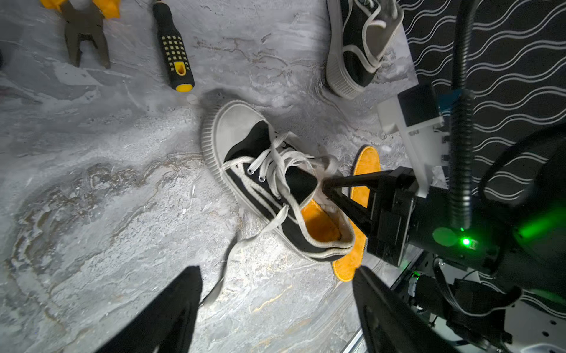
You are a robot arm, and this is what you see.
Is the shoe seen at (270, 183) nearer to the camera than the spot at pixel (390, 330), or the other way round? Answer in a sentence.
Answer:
Of the spot at pixel (390, 330) and the shoe seen at (270, 183), the one in front from the camera's view is the spot at pixel (390, 330).
